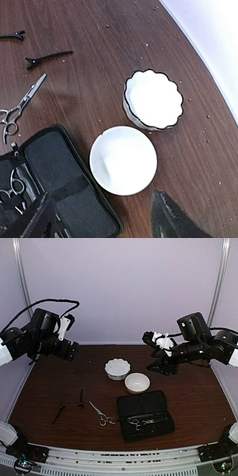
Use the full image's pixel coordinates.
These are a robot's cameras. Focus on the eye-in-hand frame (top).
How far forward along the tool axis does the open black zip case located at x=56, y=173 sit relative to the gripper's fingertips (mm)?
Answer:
It's 172 millimeters.
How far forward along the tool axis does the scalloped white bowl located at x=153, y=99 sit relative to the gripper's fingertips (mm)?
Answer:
It's 340 millimeters.
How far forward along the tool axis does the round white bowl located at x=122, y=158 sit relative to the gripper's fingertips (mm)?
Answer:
It's 185 millimeters.
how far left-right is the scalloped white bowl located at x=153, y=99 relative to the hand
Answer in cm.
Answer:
Looks like 11.8 centimeters right.
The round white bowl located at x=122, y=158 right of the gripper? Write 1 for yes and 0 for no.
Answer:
1
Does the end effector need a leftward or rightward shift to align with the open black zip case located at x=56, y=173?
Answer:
The answer is left.
